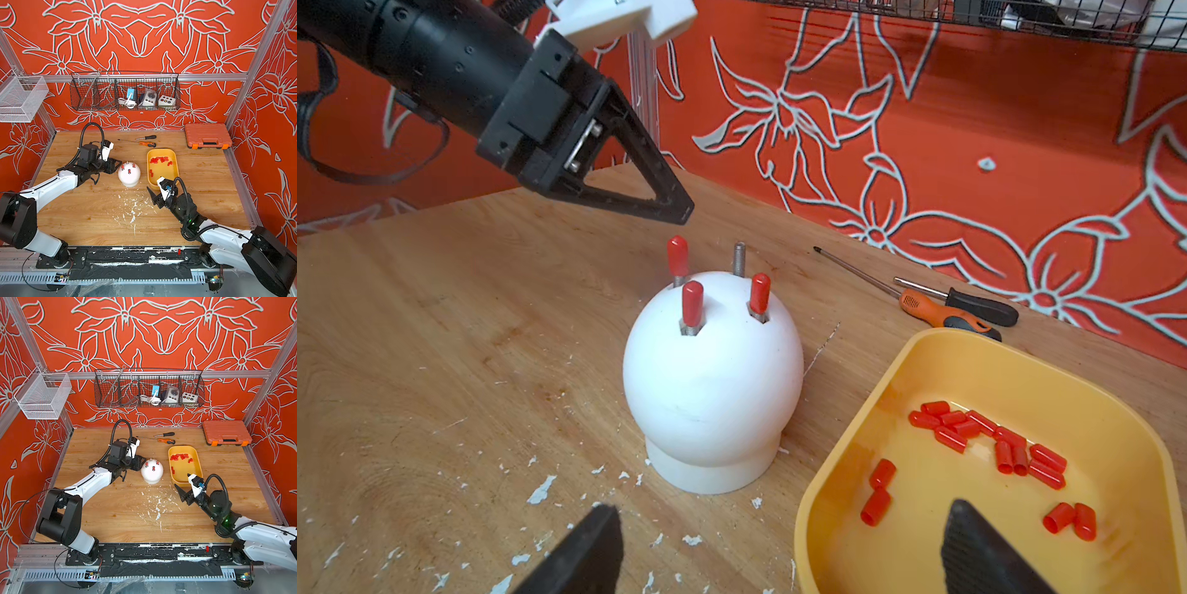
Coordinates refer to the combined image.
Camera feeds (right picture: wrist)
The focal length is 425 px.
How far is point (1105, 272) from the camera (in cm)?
48.8
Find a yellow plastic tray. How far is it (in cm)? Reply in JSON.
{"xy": [1121, 431], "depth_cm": 28.9}
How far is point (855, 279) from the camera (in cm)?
53.6
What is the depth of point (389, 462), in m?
0.278
